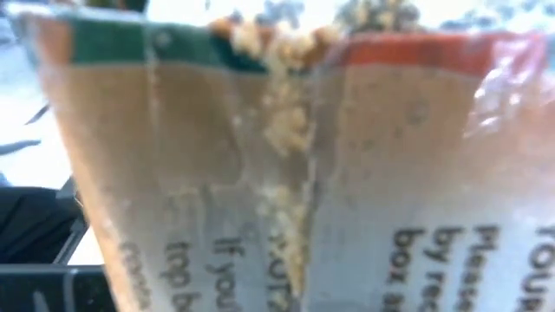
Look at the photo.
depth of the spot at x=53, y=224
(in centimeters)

Roughly 37.4 centimetres.

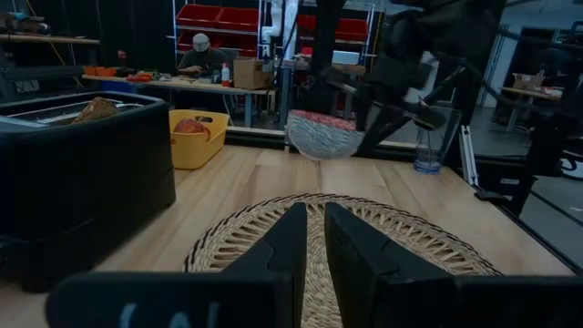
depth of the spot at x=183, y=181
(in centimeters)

Roughly 56.0 centimetres.

